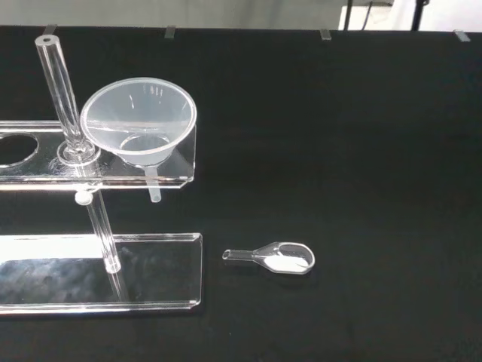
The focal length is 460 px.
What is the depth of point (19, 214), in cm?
58.0
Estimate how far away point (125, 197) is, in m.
0.609
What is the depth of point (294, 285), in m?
0.522
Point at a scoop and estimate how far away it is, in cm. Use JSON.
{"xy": [280, 259], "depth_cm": 53.2}
